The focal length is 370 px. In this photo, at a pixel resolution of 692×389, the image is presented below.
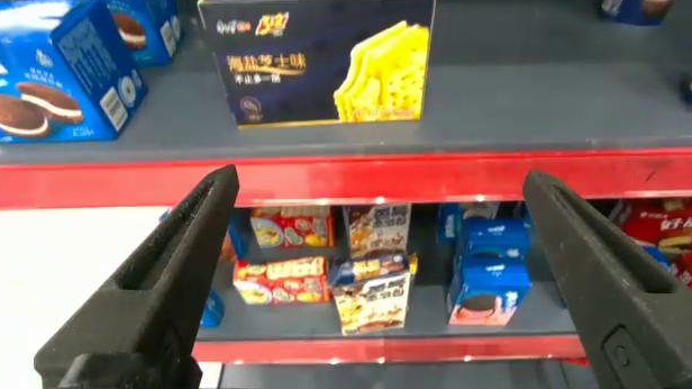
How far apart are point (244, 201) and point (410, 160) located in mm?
134

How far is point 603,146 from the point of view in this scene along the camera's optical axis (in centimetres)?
28.4

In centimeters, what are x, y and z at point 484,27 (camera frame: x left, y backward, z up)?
(-15.7, -41.5, 18.8)

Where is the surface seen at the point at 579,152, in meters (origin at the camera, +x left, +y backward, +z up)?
(-0.181, -0.281, 0.033)

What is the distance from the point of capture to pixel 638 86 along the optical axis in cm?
33.4

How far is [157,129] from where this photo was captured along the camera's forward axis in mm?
314

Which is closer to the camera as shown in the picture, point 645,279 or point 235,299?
point 645,279

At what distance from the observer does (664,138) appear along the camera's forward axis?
0.930 feet

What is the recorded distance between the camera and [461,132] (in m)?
0.30

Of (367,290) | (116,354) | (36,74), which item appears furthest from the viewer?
(367,290)

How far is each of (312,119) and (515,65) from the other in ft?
0.70

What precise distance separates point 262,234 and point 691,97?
582mm

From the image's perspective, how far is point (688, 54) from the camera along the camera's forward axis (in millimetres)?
364

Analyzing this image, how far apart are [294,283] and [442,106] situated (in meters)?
0.37

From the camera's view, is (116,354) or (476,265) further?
(476,265)

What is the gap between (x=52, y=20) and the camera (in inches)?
10.24

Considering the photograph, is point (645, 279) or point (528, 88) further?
point (528, 88)

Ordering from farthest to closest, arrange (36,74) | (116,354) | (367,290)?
(367,290), (36,74), (116,354)

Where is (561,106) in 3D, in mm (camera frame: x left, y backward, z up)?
(-189, -318, 77)

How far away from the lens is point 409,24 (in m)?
0.25

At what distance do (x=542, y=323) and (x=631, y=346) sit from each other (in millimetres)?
622

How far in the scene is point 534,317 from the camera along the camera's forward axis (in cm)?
61.3

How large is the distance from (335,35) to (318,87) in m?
0.04
